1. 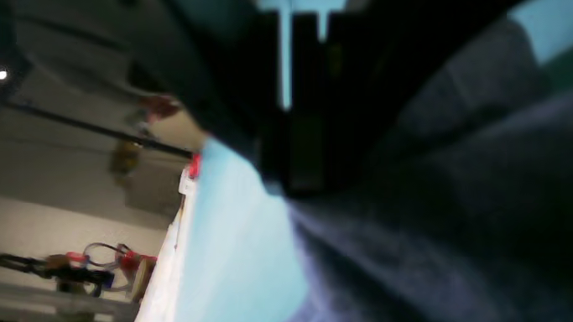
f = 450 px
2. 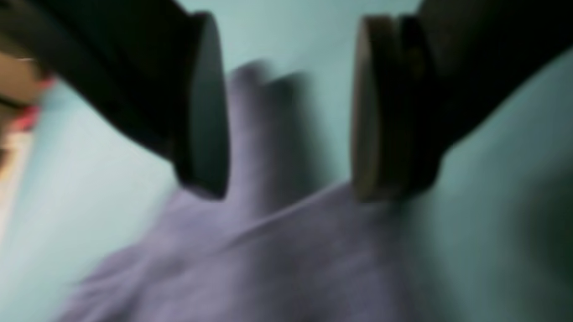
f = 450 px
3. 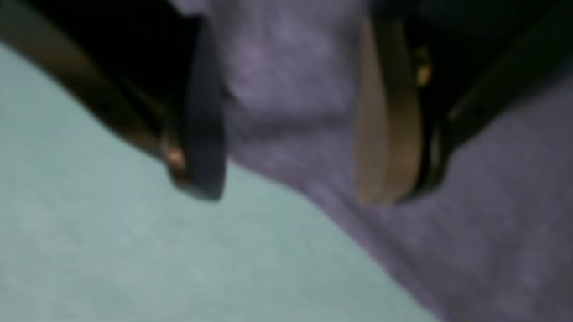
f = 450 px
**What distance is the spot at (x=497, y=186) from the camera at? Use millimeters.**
155

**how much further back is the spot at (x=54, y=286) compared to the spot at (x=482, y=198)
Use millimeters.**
56

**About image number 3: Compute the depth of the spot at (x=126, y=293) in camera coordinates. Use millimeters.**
206

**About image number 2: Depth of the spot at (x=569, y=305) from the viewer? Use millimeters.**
104

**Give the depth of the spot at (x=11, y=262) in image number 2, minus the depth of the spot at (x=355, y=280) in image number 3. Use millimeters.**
414

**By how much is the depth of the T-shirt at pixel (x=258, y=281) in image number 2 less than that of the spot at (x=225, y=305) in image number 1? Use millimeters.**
268

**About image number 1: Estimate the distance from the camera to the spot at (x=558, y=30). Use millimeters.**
144

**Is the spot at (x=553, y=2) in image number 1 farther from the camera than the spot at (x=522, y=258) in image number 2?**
Yes

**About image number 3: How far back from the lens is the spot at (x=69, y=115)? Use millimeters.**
190

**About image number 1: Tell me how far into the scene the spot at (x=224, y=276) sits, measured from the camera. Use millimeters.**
489

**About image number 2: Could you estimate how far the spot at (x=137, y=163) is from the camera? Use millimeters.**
364

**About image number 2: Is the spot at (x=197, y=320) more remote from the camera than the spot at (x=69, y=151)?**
No

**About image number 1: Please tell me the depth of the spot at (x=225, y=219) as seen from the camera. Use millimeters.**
570

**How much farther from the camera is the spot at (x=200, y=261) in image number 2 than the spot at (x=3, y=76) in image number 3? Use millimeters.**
31

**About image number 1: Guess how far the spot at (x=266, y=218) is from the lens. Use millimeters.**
402

